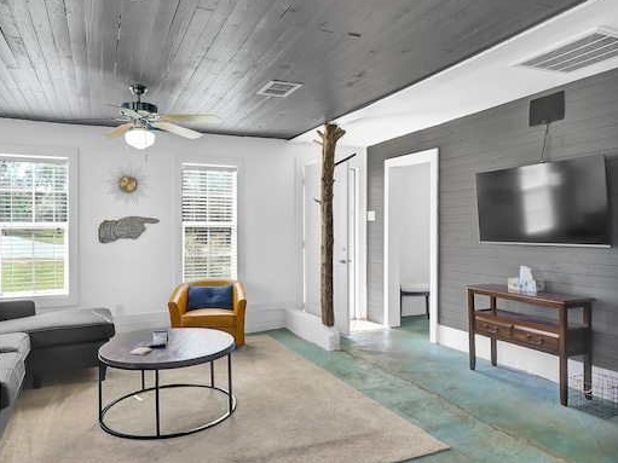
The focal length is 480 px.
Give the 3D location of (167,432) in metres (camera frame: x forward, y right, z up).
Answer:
(3.04, -0.91, -1.29)

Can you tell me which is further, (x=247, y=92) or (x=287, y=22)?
(x=247, y=92)

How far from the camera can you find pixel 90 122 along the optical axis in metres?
5.26

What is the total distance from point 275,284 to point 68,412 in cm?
327

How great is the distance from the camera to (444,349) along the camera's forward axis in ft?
16.6

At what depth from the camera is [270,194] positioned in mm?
6292

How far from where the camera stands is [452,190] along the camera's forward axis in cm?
515

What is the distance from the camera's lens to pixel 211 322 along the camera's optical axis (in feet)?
16.0

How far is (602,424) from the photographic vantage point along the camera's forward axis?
3.16 m

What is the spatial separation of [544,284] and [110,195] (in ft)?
15.1

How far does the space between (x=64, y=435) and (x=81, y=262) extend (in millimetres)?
2741

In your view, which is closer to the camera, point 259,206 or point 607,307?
point 607,307

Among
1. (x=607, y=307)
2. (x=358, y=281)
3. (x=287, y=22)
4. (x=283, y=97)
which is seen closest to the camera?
(x=287, y=22)

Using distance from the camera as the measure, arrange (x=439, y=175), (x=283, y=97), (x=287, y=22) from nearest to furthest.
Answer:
(x=287, y=22), (x=283, y=97), (x=439, y=175)

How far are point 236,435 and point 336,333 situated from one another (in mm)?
2252

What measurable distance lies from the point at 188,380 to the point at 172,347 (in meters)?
0.95

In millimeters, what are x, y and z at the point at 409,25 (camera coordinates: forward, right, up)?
(2764, 581, 1192)

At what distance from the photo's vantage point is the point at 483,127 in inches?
187

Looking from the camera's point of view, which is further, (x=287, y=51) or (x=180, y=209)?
(x=180, y=209)

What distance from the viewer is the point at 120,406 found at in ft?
11.4

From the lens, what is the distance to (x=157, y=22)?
8.71 ft

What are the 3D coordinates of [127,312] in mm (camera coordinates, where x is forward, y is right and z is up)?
(5572, -2132, -952)

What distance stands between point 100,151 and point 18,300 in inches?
71.4
